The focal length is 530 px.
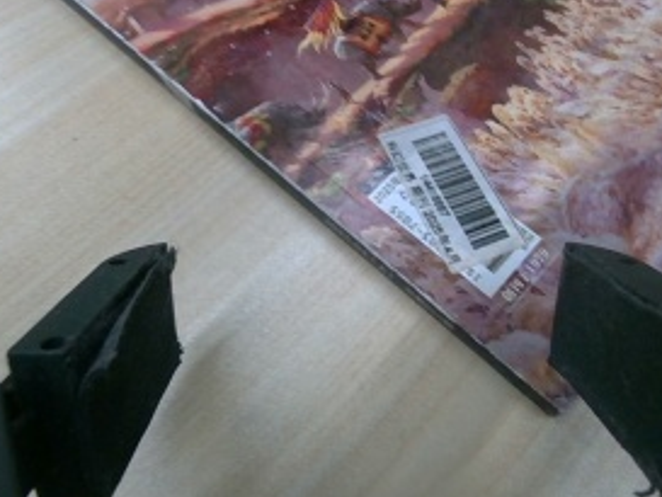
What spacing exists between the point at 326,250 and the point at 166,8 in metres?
0.087

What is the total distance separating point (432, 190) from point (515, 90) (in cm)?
4.0

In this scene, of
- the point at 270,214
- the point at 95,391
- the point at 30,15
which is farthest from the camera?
the point at 30,15

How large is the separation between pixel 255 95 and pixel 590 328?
0.312 ft

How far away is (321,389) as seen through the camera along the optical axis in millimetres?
110

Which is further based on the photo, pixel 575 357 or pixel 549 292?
pixel 549 292

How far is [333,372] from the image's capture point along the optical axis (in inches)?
4.40

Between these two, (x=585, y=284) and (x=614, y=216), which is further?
(x=614, y=216)

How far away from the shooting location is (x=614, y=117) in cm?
13.5

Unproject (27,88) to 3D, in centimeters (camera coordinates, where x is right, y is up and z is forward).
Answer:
(-8.5, 4.5, 14.3)

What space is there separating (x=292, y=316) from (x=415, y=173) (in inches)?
1.76

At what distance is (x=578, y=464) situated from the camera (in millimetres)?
105

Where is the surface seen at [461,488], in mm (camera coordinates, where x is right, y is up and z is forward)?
(25, -46, 103)

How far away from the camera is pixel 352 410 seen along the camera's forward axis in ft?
0.356

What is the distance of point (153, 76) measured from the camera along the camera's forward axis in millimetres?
143

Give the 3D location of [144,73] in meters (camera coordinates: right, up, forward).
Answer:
(-0.053, 0.049, 0.146)

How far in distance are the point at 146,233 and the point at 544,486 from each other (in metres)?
0.101

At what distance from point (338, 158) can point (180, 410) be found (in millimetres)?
67

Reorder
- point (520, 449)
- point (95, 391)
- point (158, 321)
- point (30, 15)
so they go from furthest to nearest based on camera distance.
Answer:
point (30, 15), point (520, 449), point (158, 321), point (95, 391)

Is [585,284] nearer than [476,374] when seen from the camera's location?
Yes

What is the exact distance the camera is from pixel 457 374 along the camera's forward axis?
11.2cm

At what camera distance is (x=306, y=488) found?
0.102 meters

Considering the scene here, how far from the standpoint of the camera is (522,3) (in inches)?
6.02
